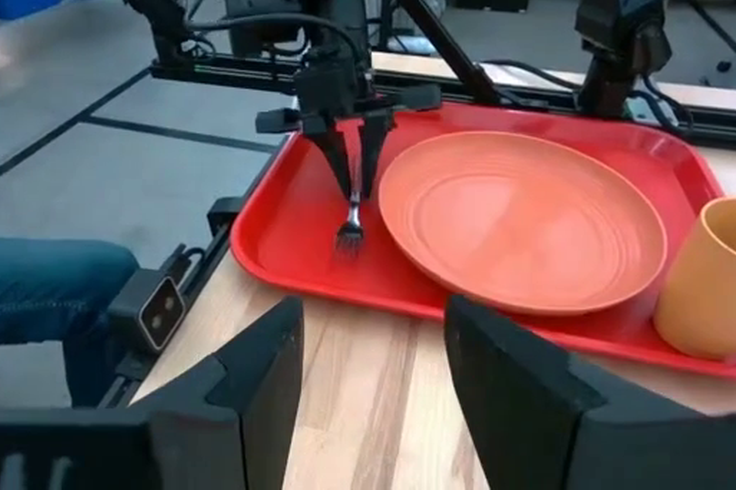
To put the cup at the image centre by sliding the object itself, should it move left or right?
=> left
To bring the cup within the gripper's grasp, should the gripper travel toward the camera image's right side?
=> yes
